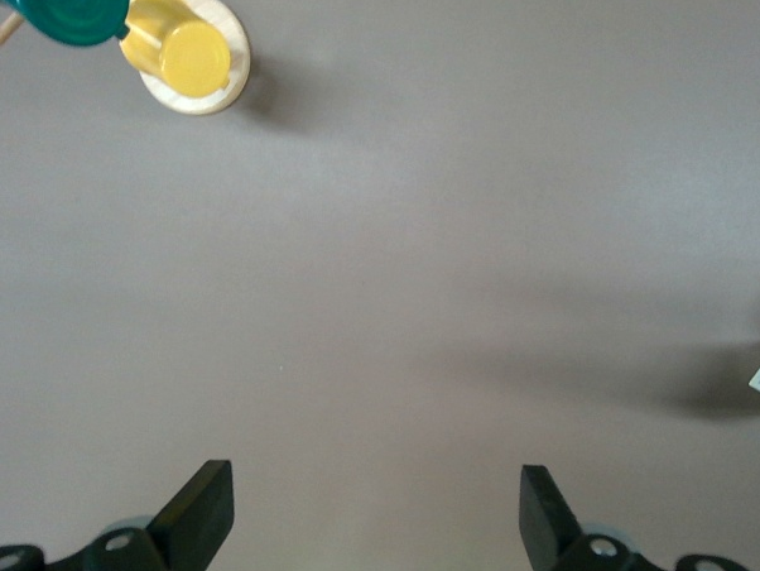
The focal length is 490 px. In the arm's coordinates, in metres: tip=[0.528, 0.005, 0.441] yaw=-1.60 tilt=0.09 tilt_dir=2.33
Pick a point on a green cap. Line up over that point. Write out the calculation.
Green cap: pixel (68, 20)
Going straight down, the gripper lands at: (423, 302)
Gap right in the picture ≈ -0.208 m
Gap up in the picture ≈ 0.221 m
Picture right, in the arm's axes = (cos(yaw), sin(yaw)) = (cos(-1.60), sin(-1.60)) = (-0.029, -1.000)
Picture up, in the arm's axes = (-sin(yaw), cos(yaw)) = (1.000, -0.029)
Move = gap right * picture right + gap up * picture up = -0.208 * (-0.029, -1.000) + 0.221 * (1.000, -0.029) = (0.227, 0.202) m
New position = tip + move = (0.528, 0.005) + (0.227, 0.202) = (0.755, 0.207) m
Length of the move = sqrt(0.227^2 + 0.202^2) = 0.304 m
Lined up to begin with (within 0.02 m)? 0.304 >= 0.02, so no
